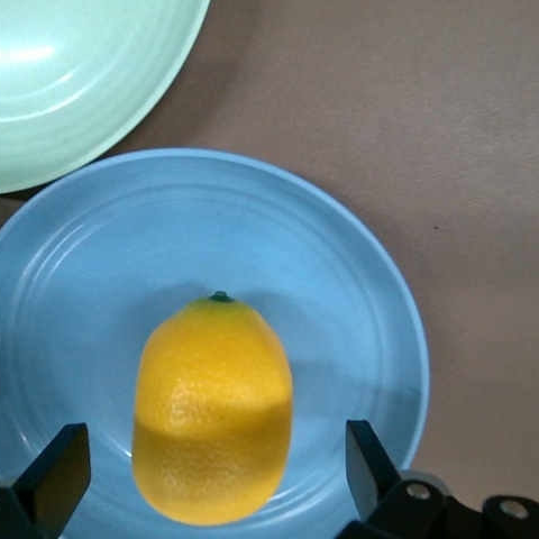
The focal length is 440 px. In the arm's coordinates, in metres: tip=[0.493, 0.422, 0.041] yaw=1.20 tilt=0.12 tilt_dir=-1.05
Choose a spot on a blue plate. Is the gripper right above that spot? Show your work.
Blue plate: at (334, 281)
Where the gripper would land: (217, 429)
Gap right in the image ≈ 0.045 m
Gap up in the image ≈ 0.052 m
Image right, in the arm's axes = (cos(yaw), sin(yaw)) = (cos(1.20), sin(1.20)) = (0.362, 0.932)
Image up, in the arm's axes = (-sin(yaw), cos(yaw)) = (-0.932, 0.362)
Move = gap right × image right + gap up × image up = 0.045 × (0.362, 0.932) + 0.052 × (-0.932, 0.362) = (-0.032, 0.061) m
New position = tip + move = (0.493, 0.422) + (-0.032, 0.061) = (0.461, 0.483) m
Length of the move = √((-0.032)² + 0.061²) = 0.069 m
Lined up (within 0.02 m)? 0.069 ≥ 0.02, so no
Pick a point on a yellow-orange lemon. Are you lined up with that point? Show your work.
Yellow-orange lemon: at (212, 410)
Where the gripper would land: (217, 429)
Gap right in the image ≈ 0.001 m
Gap up in the image ≈ 0.019 m
Image right, in the arm's axes = (cos(yaw), sin(yaw)) = (cos(1.20), sin(1.20)) = (0.362, 0.932)
Image up, in the arm's axes = (-sin(yaw), cos(yaw)) = (-0.932, 0.362)
Move = gap right × image right + gap up × image up = 0.001 × (0.362, 0.932) + 0.019 × (-0.932, 0.362) = (-0.017, 0.008) m
New position = tip + move = (0.493, 0.422) + (-0.017, 0.008) = (0.476, 0.430) m
Length of the move = √((-0.017)² + 0.008²) = 0.019 m
Lined up (within 0.02 m)? 0.019 < 0.02, so yes
